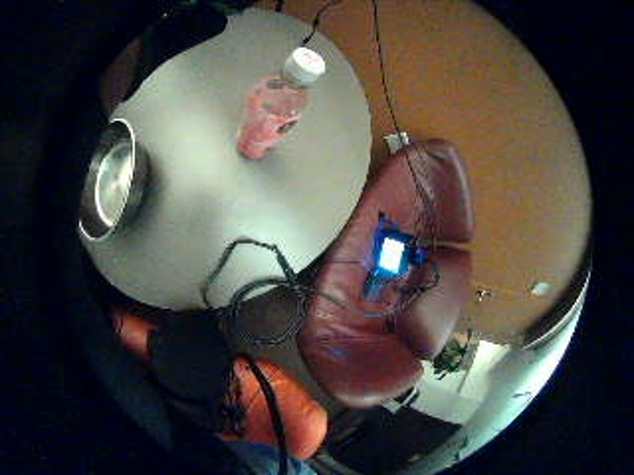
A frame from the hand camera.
Pixel (395, 319) or pixel (278, 301), which one's closer? pixel (395, 319)
What distance separates pixel (266, 107) from pixel (296, 266)? No need to be exact. 29 centimetres
Can you measure pixel (278, 301) to pixel (272, 173)? No need to be exact. 108 centimetres
